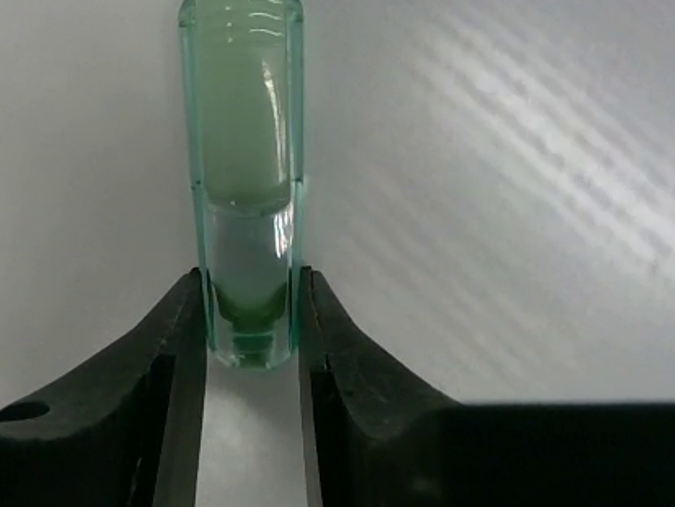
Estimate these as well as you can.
Let me know the depth of point <478, 245>.
A) 151 millimeters
B) 96 millimeters
A
What's the distance from my viewpoint to point <48, 261>?
A) 23 millimeters
B) 43 millimeters
C) 154 millimeters
D) 82 millimeters
C
Depth to point <485, 383>, please.
A) 107 millimeters
B) 340 millimeters
C) 231 millimeters
D) 157 millimeters
D
Depth of point <584, 149> from the viewer?
A) 146 millimeters
B) 301 millimeters
A
What depth does the camera see point <638, 385> at?
A) 89 millimeters
B) 156 millimeters
B
Let me know whether point <400, 330> is farther from the camera than 100 millimeters.
A) No
B) Yes
B
